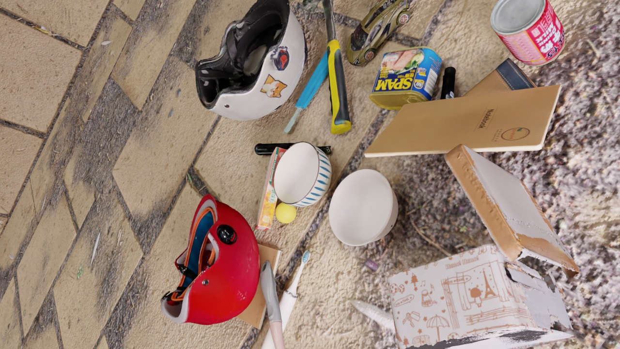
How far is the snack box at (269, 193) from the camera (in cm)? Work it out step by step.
Opposite edges: (280, 147), (262, 230)
Physical size ≈ 16.6 cm
Size in pixels = √((280 − 262)² + (230 − 147)²) = 85 px
Focal length ≈ 440 px
Distance from the camera = focal length × physical size / size in pixels = 440 × 16.6 / 85 = 85.9 cm
